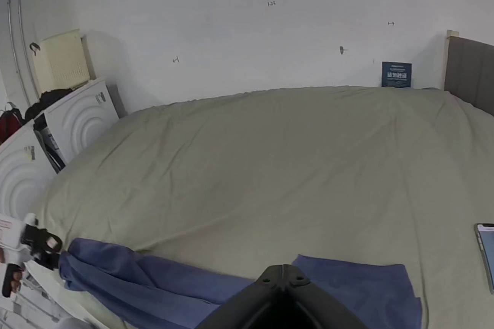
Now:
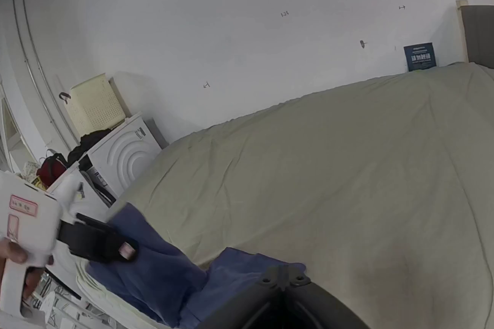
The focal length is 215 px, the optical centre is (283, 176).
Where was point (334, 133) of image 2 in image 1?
[292, 134]
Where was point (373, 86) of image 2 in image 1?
[342, 94]
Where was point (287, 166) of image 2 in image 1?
[236, 161]
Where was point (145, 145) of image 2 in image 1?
[103, 111]
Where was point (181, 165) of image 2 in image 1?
[133, 140]
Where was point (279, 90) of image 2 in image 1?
[248, 78]
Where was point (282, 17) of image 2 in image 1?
[268, 6]
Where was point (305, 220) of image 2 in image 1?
[245, 222]
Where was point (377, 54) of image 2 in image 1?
[354, 62]
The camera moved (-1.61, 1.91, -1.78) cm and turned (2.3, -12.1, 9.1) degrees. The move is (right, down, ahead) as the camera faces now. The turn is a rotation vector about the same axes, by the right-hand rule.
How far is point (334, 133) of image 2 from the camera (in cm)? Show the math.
Match in image 1: (292, 134)
Lens distortion: small
Without the rotation = (292, 134) rotated by (-2.3, 12.1, -9.1) degrees = (332, 137)
Parallax in y = 137 - 133 = 4 px, too small to triangulate
Depth ~ 63.2 cm
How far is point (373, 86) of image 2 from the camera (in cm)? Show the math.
Match in image 1: (342, 94)
Lens distortion: too large to triangulate
Depth ~ 85.3 cm
